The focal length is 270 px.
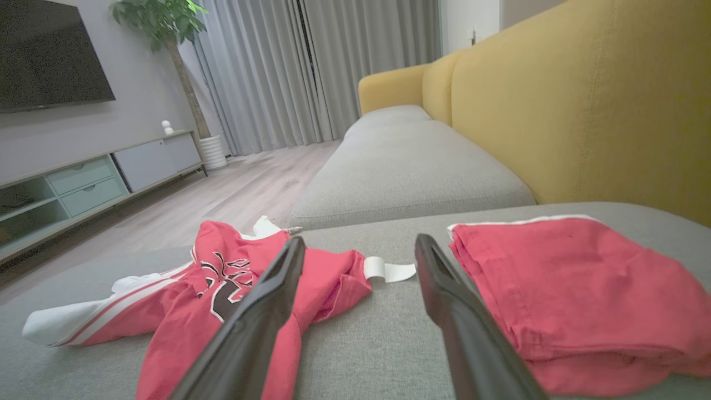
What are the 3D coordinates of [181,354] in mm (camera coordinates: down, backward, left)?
(110, -223, 144)

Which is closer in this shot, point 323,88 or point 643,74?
point 643,74

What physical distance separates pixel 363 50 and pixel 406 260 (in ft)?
11.392

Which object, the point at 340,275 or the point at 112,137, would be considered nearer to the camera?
the point at 340,275

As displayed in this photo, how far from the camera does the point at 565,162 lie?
1.666ft

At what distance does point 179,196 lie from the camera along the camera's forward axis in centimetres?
235.1

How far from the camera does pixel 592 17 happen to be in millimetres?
419

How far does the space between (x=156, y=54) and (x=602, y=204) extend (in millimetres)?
3816

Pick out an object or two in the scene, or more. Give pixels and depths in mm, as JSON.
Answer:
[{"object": "garment", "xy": [222, 289], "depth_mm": 261}, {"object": "yellow backrest", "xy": [583, 100], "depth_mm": 449}]

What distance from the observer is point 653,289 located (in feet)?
0.614

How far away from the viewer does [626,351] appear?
0.505ft

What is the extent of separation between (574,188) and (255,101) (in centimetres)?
376.2

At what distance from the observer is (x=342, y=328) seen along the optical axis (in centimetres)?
24.1

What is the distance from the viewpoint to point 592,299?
18.8cm

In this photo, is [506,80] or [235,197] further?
[235,197]

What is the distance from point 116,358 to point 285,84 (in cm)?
367.7

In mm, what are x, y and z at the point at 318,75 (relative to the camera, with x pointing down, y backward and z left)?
(-1782, -3306, 453)

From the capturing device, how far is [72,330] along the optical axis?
0.258m
